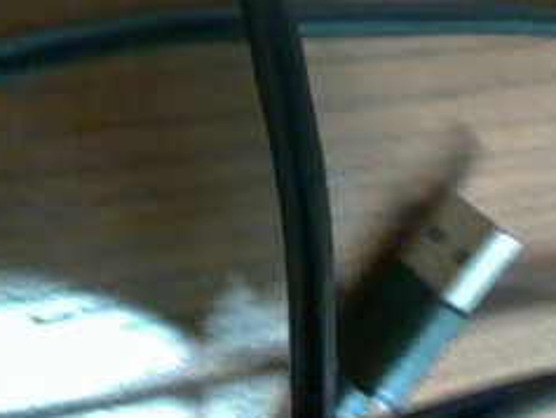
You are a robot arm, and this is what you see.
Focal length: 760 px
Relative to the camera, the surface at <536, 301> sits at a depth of 0.13 metres.
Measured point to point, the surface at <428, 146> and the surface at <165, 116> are 0.04 metres apart.
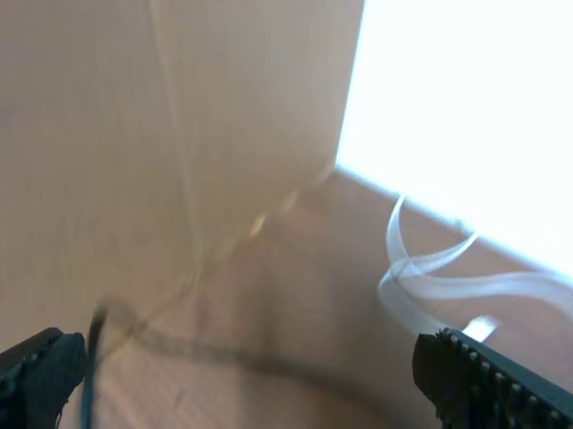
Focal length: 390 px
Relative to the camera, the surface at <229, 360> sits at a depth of 0.30 metres.
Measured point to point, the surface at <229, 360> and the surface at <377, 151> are 0.28 metres apart.
